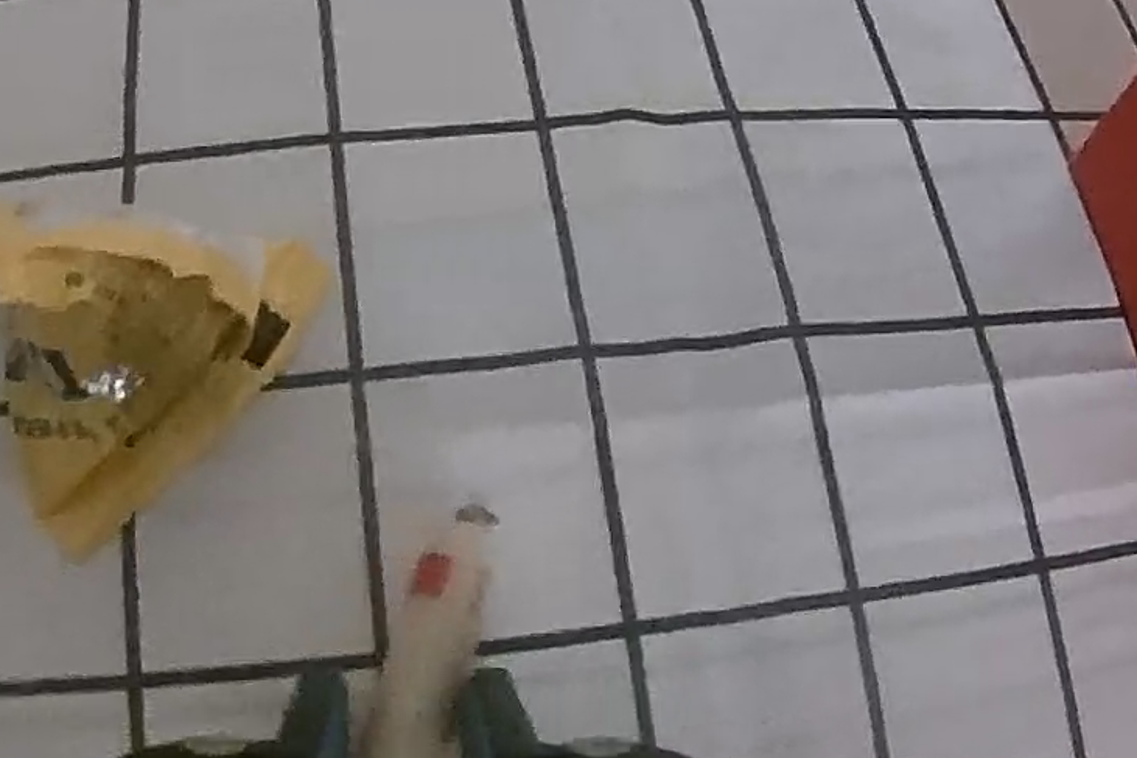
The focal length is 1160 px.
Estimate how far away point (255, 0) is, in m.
0.219
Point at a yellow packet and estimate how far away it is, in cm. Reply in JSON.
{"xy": [140, 332], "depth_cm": 15.9}
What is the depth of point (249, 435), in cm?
18.5
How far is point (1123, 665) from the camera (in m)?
0.173
